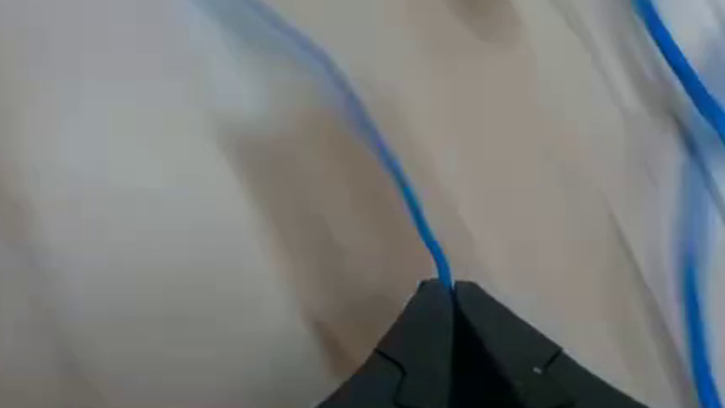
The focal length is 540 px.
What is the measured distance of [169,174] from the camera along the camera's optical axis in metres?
0.116

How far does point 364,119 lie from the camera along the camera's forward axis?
0.133 m

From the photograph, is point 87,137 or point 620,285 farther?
point 620,285

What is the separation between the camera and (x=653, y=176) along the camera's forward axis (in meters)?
0.159

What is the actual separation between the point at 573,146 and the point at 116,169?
117 mm

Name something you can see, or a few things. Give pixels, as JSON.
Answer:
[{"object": "cord", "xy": [412, 201]}]

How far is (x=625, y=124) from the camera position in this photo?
0.522 ft

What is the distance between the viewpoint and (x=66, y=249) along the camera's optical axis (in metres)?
0.108

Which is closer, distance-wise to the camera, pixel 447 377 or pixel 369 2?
pixel 447 377

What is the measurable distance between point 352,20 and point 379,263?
0.061 meters

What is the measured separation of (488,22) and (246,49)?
2.66 inches

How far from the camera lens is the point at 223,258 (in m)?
0.116

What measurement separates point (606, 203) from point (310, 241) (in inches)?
3.44

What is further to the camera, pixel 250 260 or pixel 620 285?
pixel 620 285

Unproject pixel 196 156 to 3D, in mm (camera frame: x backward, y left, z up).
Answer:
(-119, 35, 10)

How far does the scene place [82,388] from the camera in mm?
104

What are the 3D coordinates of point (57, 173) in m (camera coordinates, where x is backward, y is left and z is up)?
(-0.110, 0.059, 0.006)

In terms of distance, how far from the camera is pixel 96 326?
0.107 metres
